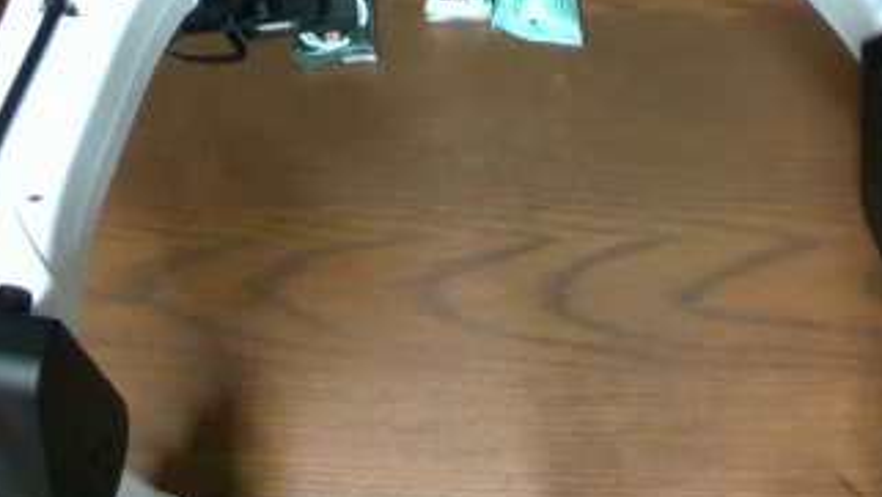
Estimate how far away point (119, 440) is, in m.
0.496
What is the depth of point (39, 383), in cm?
40.8
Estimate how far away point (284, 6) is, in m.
0.700
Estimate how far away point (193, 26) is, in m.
0.697
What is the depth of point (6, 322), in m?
0.413
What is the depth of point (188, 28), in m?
0.697
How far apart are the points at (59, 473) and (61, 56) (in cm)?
15.0
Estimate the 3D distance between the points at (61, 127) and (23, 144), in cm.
1.4
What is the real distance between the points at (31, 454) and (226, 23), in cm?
31.8
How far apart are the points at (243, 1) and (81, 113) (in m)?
0.218
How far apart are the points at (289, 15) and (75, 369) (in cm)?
29.7
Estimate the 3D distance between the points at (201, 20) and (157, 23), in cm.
18.5
